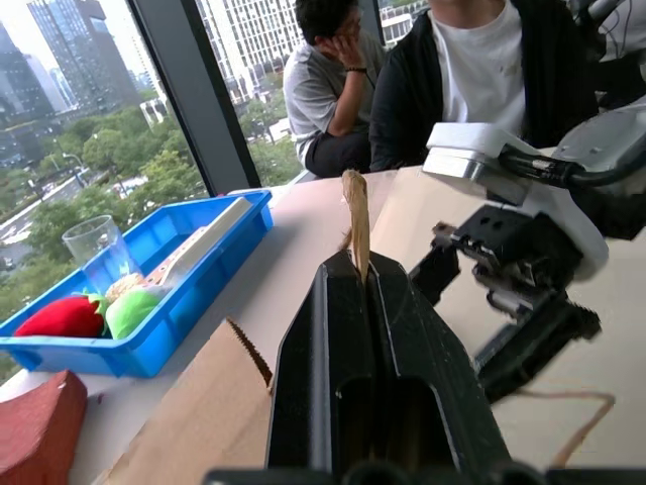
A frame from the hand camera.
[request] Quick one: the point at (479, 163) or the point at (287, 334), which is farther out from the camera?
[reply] the point at (479, 163)
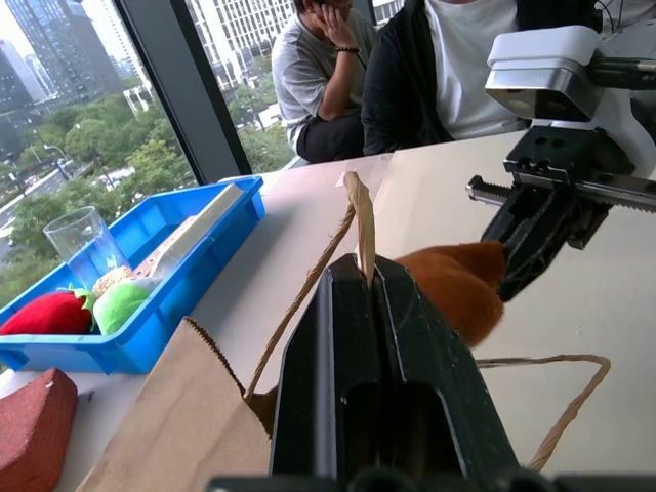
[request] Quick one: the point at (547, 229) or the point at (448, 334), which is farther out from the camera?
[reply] the point at (547, 229)
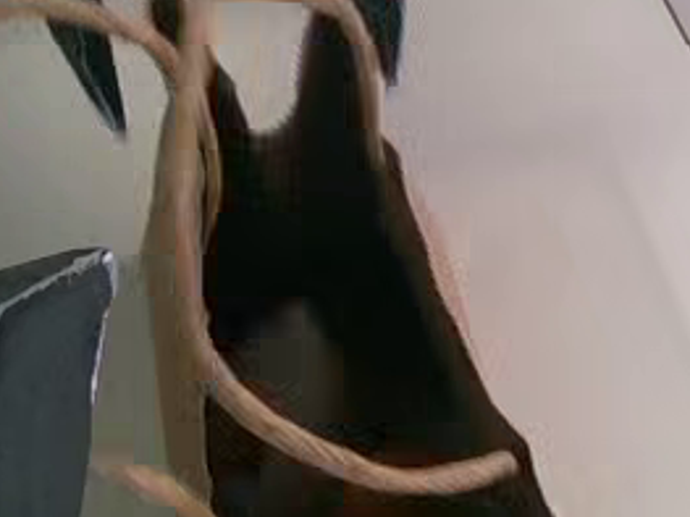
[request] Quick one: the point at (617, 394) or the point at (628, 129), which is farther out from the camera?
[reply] the point at (628, 129)
